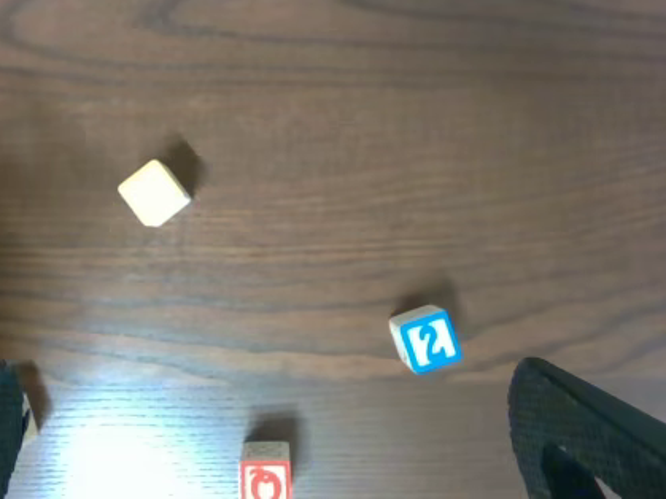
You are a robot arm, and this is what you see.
the block at (425, 337) how wide
(Unit: mm) Format: JSON
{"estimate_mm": 34}

